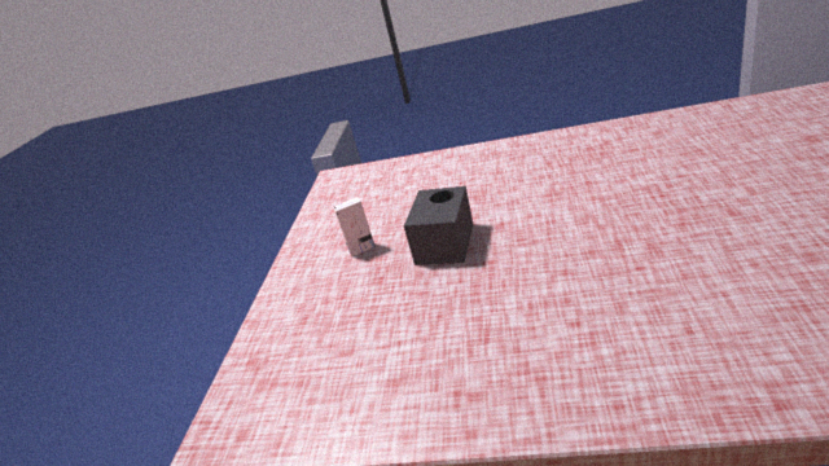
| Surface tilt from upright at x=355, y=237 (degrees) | 0 |
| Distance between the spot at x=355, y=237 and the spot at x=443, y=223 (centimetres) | 12.5 |
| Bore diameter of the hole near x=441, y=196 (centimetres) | 2.9 |
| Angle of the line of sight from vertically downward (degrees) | 59 |
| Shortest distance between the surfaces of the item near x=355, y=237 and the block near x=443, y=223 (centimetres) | 5.8 |
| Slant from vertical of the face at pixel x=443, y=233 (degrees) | 0 |
